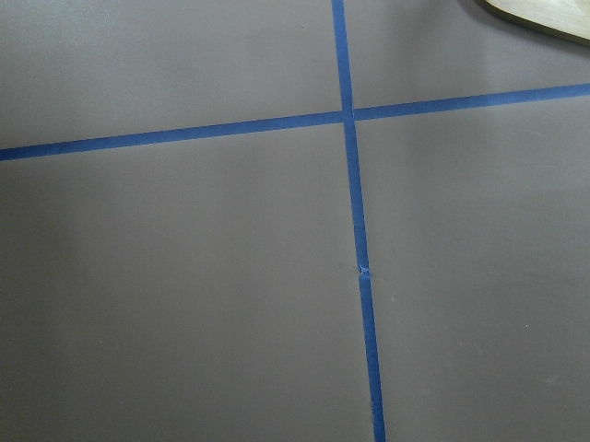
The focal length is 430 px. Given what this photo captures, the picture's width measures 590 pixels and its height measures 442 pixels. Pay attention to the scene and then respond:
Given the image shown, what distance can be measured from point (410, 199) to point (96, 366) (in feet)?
1.019

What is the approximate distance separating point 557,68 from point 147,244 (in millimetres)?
377

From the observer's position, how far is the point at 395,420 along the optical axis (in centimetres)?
37.2

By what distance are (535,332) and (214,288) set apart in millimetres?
277

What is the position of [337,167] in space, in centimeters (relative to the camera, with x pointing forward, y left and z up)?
(36.4, -3.6, 4.8)

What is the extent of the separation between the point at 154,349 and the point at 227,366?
0.216 ft

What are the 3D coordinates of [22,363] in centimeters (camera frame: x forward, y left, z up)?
(38.0, 24.3, -12.5)

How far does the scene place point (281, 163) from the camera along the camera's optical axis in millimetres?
365

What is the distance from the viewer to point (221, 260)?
1.217 feet

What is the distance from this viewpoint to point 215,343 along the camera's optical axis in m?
0.374

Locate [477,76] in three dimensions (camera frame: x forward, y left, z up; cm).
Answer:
(35.7, -15.1, 12.2)

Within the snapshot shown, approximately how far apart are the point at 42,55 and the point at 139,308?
0.234 metres

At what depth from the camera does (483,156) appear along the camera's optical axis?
360mm

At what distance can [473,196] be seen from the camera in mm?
361

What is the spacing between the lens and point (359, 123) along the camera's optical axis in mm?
362

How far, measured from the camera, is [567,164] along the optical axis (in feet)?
1.173

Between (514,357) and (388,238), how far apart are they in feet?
0.490

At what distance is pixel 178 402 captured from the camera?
1.238ft
